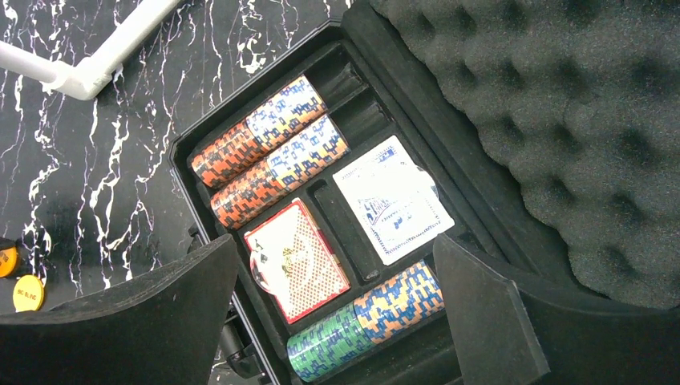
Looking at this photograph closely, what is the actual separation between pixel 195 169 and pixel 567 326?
319mm

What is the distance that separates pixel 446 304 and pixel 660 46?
153mm

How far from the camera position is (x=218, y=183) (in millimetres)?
330

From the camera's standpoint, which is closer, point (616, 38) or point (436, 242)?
point (436, 242)

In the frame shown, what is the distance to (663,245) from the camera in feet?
0.599

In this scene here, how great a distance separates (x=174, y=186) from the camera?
0.388 m

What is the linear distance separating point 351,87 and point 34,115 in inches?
17.55

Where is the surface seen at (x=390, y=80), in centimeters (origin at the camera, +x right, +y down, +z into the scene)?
(3.9, -9.0, 27.1)

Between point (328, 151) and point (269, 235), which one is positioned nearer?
point (328, 151)

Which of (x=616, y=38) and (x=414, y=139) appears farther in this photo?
(x=414, y=139)

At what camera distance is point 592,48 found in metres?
0.175

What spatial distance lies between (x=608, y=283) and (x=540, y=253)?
4.2 centimetres

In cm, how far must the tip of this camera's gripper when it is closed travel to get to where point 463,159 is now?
13.7

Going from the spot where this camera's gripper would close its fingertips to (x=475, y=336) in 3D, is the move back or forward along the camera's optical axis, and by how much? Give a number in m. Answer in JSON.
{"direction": "back", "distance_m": 0.045}

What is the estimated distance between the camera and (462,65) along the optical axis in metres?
0.244

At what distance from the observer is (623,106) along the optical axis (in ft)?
0.578

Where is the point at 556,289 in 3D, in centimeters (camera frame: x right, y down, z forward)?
(5.3, 2.3, 8.5)

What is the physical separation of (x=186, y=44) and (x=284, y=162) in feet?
0.740

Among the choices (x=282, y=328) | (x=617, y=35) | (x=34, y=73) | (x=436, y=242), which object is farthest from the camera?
(x=34, y=73)

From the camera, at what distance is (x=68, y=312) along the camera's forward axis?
7.0 cm

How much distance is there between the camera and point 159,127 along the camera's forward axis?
0.403 m

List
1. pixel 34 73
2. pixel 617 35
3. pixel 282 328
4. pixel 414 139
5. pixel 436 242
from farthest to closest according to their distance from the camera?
pixel 34 73 > pixel 282 328 > pixel 414 139 > pixel 617 35 > pixel 436 242

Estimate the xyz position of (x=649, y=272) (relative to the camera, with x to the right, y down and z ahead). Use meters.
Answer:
(0.171, 0.042, 0.190)

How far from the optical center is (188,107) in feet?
1.294

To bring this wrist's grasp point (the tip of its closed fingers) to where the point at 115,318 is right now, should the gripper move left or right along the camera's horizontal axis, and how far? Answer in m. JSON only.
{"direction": "left", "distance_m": 0.043}

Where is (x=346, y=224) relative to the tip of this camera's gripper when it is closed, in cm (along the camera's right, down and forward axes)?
(0.7, 0.7, 16.4)
